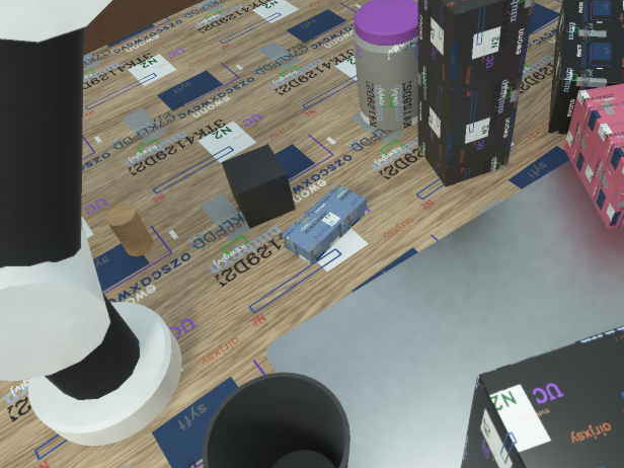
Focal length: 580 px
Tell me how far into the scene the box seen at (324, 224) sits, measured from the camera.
22.0 inches
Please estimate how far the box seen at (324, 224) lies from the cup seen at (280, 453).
8.6 inches
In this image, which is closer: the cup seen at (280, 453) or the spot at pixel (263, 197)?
the cup seen at (280, 453)
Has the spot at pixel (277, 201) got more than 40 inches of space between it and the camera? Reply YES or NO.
NO
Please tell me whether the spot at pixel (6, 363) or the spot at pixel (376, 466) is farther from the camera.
the spot at pixel (376, 466)
